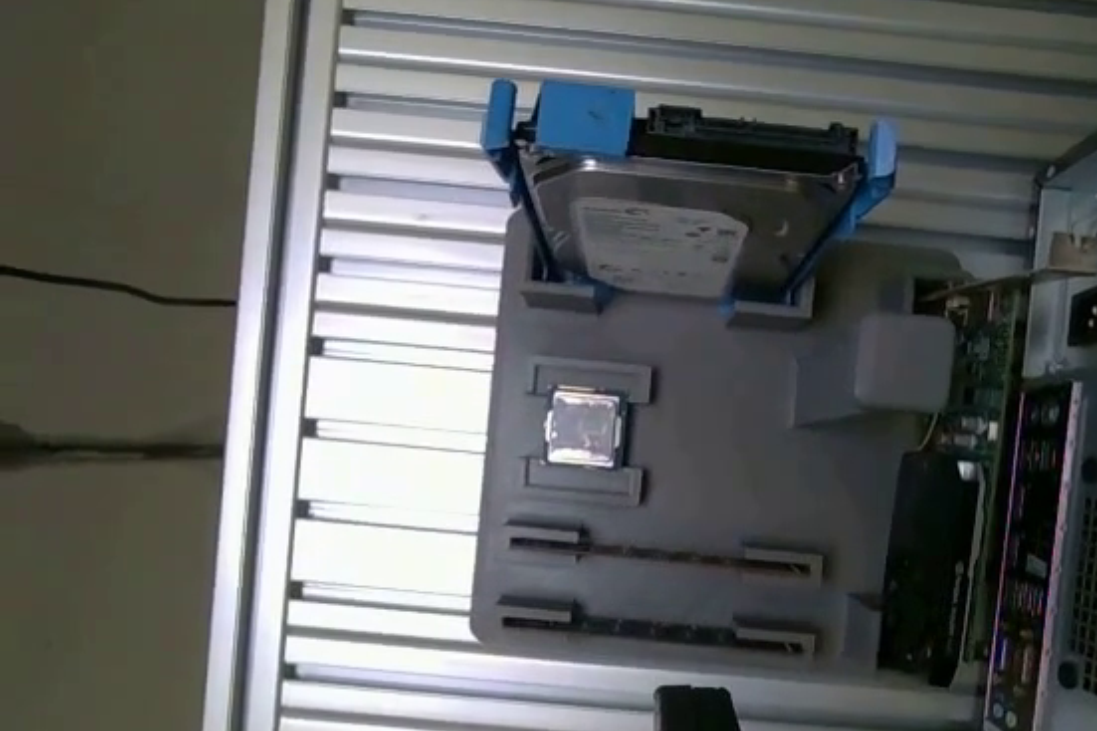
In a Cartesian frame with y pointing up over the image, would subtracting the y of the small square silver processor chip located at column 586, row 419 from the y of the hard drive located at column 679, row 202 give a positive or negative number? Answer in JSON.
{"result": "positive"}
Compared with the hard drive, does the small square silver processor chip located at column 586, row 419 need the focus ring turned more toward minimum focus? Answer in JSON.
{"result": "no"}
